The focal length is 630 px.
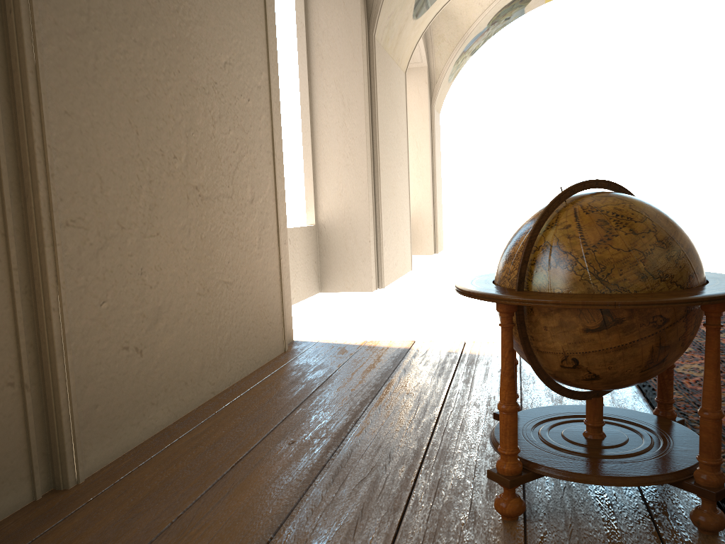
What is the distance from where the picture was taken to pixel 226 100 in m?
5.00

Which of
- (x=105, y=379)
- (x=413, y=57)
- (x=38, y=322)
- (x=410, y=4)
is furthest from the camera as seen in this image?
(x=413, y=57)

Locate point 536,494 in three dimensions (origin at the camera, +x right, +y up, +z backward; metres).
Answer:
(0.81, -0.98, -2.93)

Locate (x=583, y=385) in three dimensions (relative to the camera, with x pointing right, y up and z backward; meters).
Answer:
(0.97, -0.44, -2.75)

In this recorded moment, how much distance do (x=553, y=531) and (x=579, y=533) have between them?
0.10 metres

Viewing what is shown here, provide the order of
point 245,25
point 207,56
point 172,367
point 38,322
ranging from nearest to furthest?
point 38,322, point 172,367, point 207,56, point 245,25

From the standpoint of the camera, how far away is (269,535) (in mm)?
2650

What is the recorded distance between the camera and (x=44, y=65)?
307cm

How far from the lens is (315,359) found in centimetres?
580

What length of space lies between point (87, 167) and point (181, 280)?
44.7 inches

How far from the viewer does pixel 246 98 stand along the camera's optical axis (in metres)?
5.39

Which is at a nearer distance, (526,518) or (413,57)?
(526,518)

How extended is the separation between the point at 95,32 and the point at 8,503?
2.47m

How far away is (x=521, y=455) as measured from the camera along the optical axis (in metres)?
2.79

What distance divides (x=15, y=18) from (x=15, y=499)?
7.42 feet

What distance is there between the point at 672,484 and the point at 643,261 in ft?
3.09

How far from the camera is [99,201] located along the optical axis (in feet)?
11.4

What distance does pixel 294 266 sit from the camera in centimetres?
939

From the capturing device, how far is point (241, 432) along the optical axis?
393 cm

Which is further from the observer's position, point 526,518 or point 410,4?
point 410,4

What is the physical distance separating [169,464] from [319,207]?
734 cm

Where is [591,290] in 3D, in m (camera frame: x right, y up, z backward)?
(0.91, -0.02, -2.48)

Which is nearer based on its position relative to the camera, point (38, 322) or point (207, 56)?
point (38, 322)
